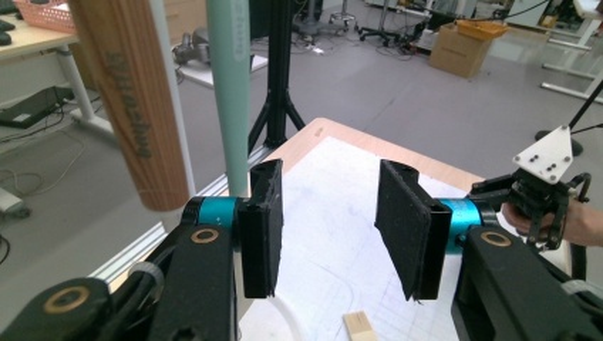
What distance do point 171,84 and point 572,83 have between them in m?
4.037

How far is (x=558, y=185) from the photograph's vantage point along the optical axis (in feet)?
1.236

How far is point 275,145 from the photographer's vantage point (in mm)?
1689

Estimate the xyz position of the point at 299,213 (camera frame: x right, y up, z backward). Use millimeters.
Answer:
(-2, -79, -545)

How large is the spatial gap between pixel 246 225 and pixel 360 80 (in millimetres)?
2676

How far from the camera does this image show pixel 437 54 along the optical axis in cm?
290.8

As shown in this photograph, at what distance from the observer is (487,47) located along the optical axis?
271.3 cm

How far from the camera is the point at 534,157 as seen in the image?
1.257 ft

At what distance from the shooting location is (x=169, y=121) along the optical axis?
111mm

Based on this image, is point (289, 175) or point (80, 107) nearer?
point (289, 175)

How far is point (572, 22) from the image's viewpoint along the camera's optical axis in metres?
3.963

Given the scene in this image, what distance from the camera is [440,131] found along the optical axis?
6.737 ft

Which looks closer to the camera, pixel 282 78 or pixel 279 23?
pixel 279 23

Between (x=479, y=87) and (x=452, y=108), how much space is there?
2.067 ft

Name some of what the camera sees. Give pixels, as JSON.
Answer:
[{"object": "mint-handled utensil", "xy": [229, 91]}]

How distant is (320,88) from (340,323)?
7.083 ft

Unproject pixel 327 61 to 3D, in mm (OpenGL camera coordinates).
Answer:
(250, 992, -2841)

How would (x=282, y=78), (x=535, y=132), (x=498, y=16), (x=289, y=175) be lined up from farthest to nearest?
1. (x=498, y=16)
2. (x=535, y=132)
3. (x=282, y=78)
4. (x=289, y=175)
